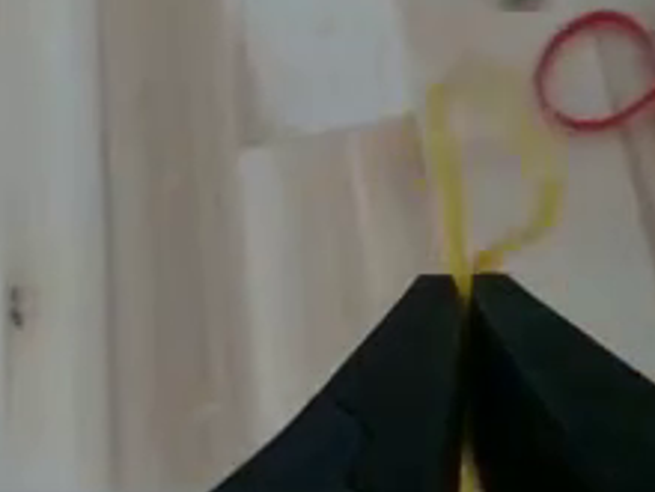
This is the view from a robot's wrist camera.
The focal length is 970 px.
> How far is the spot at pixel (150, 278) from me, looking through this camera in inches? Digits only.
9.1
> For this image, determine the depth of the spot at pixel (81, 254). (Unit: inches) Digits only.
9.3
> How far apart are the spot at pixel (81, 254) and the spot at pixel (150, 377) in real space, point to point in inches? Digits only.
1.4
> I want to know how far the spot at pixel (227, 76) is from the camera. (Unit: inches) Digits only.
9.5
> Estimate how far from the lens the spot at pixel (266, 49) is. (Unit: inches) Digits only.
9.5
